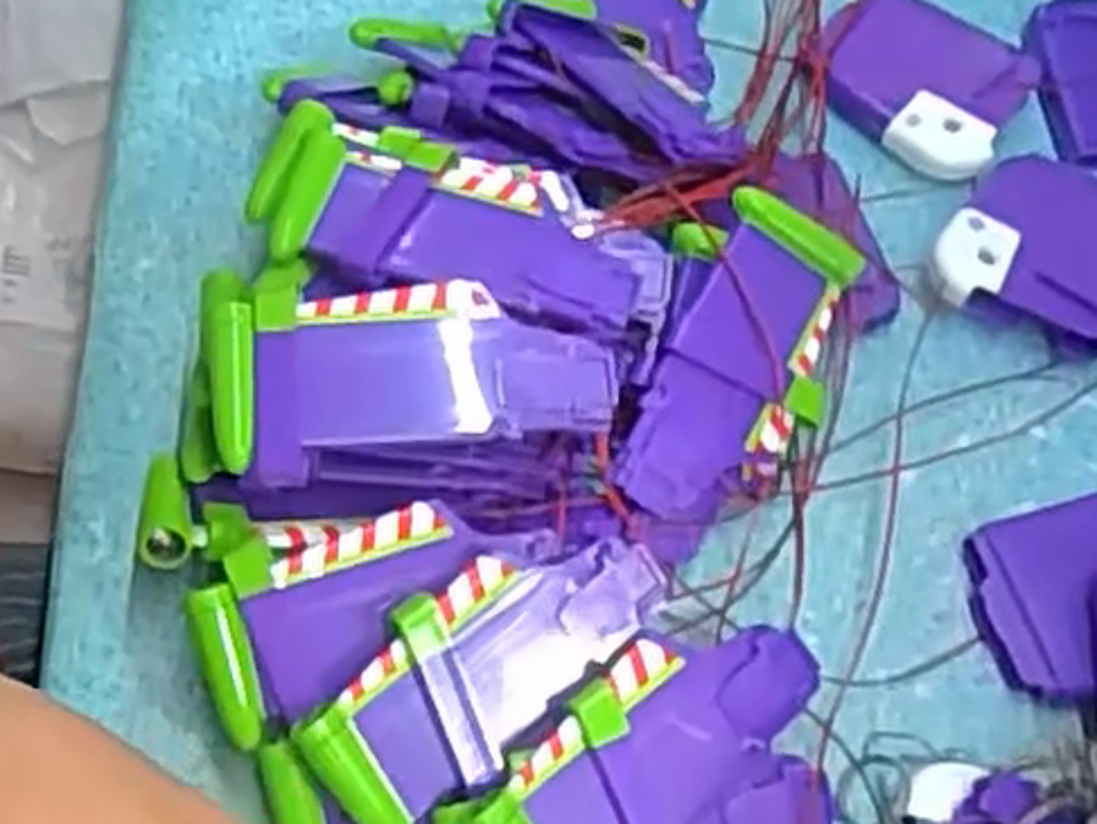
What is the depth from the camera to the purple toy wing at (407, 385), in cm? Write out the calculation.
Edge pixels: (201, 385), (619, 383)
Actual span across the line of sight ≈ 9.5 cm
Span in pixels = √((619 - 201)² + (385 - 383)²) = 418 px
Focal length ≈ 1460 px
Depth = focal length × actual span / span in pixels = 1460 × 9.5 / 418 = 33.2 cm
